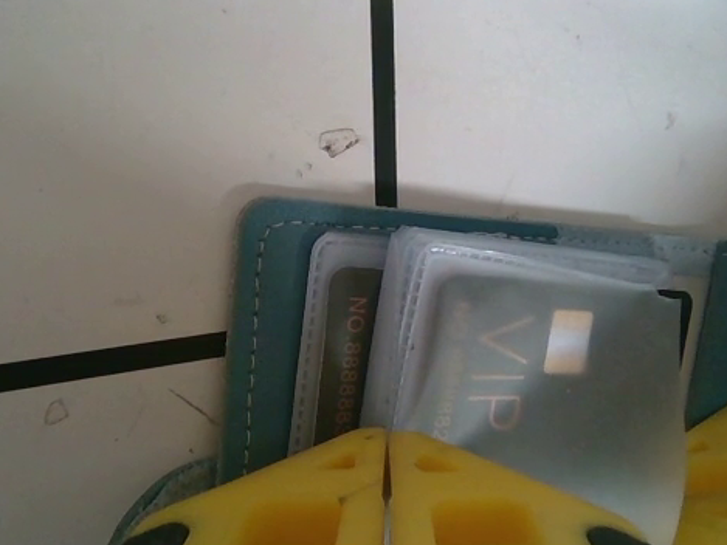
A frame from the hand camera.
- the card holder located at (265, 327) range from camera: 9 cm
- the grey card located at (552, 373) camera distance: 10 cm
